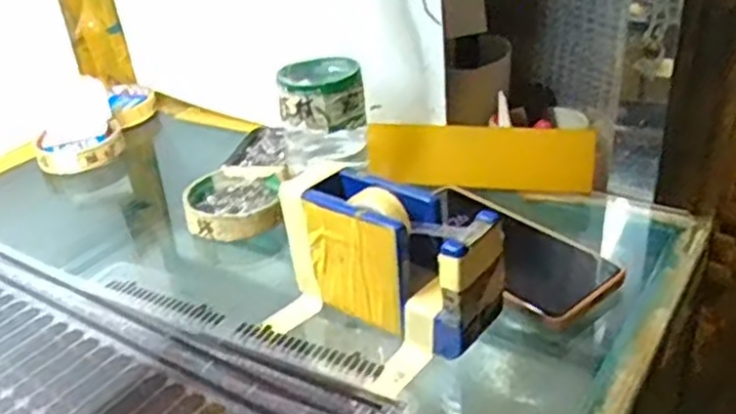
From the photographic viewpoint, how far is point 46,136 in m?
0.719

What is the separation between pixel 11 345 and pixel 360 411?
23.9cm

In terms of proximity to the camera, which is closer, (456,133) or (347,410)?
(347,410)

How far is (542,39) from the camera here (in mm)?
644

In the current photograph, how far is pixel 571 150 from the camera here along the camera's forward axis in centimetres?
56.6

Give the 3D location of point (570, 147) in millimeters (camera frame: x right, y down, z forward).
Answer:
(161, -47, 564)

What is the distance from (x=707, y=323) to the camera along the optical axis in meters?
0.996

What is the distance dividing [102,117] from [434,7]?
37.6 centimetres

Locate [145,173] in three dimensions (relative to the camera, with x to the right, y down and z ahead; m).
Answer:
(-0.285, -0.043, 0.913)

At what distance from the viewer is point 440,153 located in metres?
0.612

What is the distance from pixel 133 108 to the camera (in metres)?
0.796

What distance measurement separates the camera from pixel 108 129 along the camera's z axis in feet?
2.390

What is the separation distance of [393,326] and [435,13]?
25.5cm

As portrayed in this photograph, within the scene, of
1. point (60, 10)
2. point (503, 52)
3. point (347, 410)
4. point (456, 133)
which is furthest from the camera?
point (60, 10)

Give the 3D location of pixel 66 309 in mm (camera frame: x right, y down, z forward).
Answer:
(-206, 70, 487)

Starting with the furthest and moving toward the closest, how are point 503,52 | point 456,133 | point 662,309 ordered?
point 503,52
point 456,133
point 662,309

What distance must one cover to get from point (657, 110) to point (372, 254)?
0.247 meters

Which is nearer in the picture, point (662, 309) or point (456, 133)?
point (662, 309)

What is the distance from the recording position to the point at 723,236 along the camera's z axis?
976 mm

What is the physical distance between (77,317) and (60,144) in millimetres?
275

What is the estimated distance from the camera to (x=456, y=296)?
38.5cm

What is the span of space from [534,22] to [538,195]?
0.566 ft

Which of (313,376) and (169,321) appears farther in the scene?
(169,321)
